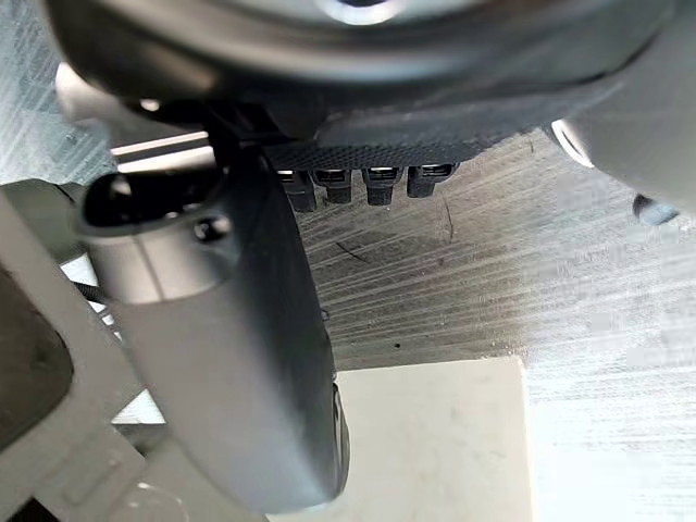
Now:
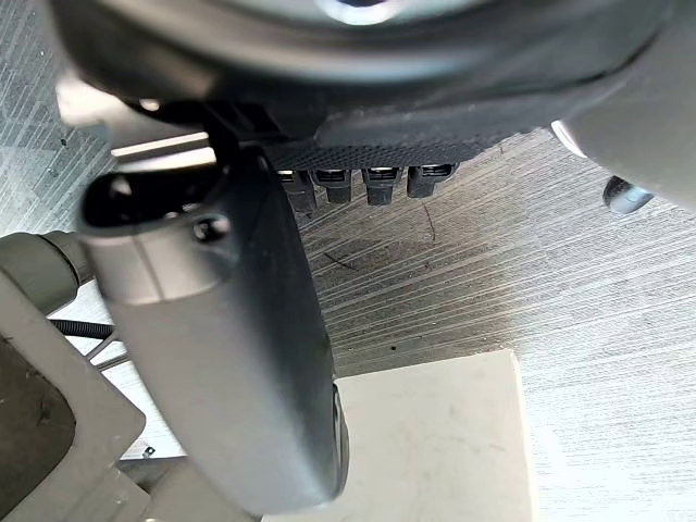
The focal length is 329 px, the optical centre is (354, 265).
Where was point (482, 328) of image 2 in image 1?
[491, 333]
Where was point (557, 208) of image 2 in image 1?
[583, 214]
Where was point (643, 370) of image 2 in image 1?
[654, 389]
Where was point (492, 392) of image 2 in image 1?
[497, 398]
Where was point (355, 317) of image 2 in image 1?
[361, 310]
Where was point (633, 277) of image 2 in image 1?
[655, 292]
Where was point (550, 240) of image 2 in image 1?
[573, 247]
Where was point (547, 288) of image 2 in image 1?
[564, 297]
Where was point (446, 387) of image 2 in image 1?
[449, 389]
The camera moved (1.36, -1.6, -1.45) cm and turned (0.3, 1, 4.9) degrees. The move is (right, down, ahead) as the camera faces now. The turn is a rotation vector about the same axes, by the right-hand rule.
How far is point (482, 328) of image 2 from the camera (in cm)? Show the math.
Same point in image 1: (491, 333)
Lens distortion: small
With the camera's turn undone = (491, 333) rotated by (-0.3, -1, -4.9) degrees = (490, 323)
Parallax in x = 490 - 482 = 8 px, too small to triangulate
Depth by eye ≈ 79.0 cm
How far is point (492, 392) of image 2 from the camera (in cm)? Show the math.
Same point in image 1: (497, 398)
Lens distortion: small
With the camera's turn undone = (497, 398) rotated by (-0.3, -1, -4.9) degrees = (501, 387)
Parallax in x = 501 - 492 = 9 px, too small to triangulate
Depth by eye ≈ 70.6 cm
